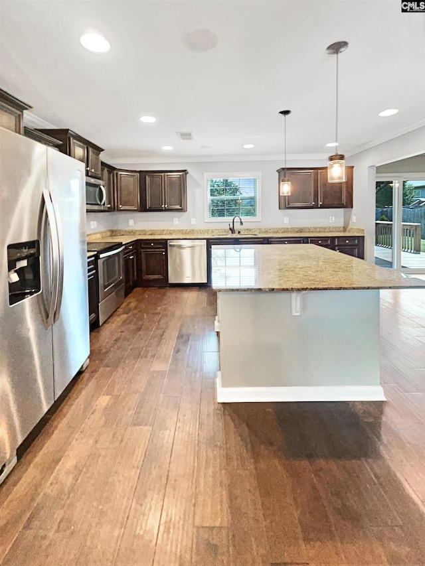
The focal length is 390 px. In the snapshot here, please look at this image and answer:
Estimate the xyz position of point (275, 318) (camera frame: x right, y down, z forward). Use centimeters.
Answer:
(42, 24, 262)

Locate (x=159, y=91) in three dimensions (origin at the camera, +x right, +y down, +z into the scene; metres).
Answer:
(-0.48, -1.74, 3.53)

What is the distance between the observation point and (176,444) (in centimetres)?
216

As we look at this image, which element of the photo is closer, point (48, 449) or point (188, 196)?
point (48, 449)

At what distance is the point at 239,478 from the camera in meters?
1.85

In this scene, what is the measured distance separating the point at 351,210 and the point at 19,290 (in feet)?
21.3

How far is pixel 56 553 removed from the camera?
4.73 ft

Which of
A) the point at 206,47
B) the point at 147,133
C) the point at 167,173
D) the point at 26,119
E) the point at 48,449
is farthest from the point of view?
the point at 167,173

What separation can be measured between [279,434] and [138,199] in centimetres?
574

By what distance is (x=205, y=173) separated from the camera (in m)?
7.44

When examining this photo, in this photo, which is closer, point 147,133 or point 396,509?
point 396,509

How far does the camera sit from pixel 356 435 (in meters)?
2.20

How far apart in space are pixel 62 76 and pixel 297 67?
1854 mm

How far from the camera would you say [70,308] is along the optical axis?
2.73 meters

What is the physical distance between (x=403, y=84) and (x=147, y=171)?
460 centimetres

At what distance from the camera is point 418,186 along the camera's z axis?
25.6ft

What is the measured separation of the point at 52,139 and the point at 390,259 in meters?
6.63

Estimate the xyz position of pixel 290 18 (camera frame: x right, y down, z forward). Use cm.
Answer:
(46, -155, 229)

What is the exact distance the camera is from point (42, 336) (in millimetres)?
2246

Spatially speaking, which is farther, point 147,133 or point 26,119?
point 147,133

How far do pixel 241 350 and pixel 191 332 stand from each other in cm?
169

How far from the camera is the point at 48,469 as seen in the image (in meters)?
1.95

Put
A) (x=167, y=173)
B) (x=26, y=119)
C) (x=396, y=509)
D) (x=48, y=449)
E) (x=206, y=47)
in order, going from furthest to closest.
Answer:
(x=167, y=173), (x=26, y=119), (x=206, y=47), (x=48, y=449), (x=396, y=509)
